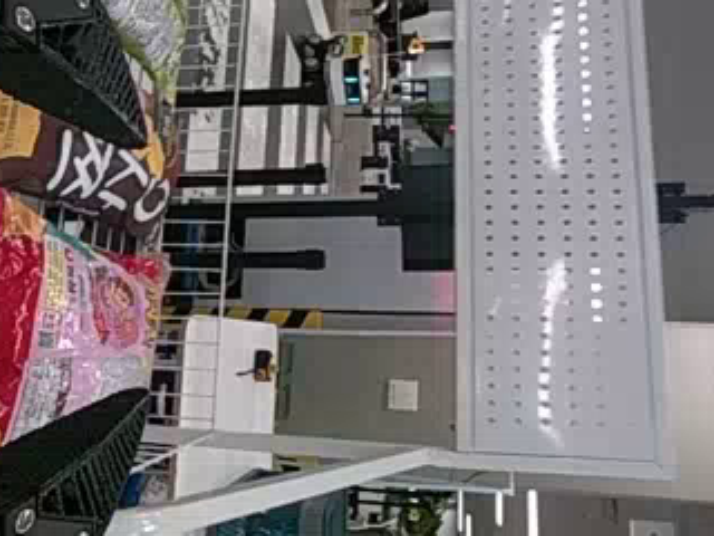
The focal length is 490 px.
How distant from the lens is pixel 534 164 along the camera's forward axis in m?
0.495

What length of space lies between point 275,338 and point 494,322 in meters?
0.989

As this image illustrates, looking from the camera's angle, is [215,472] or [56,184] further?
[215,472]

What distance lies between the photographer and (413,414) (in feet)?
6.691

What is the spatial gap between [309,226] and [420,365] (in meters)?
0.788

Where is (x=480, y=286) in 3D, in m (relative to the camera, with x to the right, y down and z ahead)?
(0.121, 0.019, 0.481)

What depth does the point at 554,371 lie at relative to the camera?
0.460m

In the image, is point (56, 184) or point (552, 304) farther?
point (552, 304)

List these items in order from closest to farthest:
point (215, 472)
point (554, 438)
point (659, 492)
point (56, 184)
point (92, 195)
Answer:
point (56, 184) → point (92, 195) → point (554, 438) → point (215, 472) → point (659, 492)

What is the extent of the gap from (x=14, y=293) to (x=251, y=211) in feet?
3.990

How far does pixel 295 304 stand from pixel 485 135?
5.672 feet

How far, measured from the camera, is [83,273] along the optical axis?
35.5 cm

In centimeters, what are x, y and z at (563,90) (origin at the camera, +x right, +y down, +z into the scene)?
(21.3, -18.4, 50.6)

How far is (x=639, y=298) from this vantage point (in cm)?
46.2

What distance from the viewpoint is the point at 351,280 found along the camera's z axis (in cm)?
215.3

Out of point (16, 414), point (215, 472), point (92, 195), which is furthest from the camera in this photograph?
point (215, 472)

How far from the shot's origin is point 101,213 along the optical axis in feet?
1.311

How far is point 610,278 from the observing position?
46.9 centimetres

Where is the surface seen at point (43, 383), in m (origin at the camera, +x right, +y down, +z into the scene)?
(-0.206, 0.076, 0.309)

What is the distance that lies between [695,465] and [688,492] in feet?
0.338

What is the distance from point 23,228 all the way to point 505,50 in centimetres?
47.8

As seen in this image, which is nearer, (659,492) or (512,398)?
(512,398)

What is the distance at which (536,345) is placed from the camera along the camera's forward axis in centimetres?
46.7
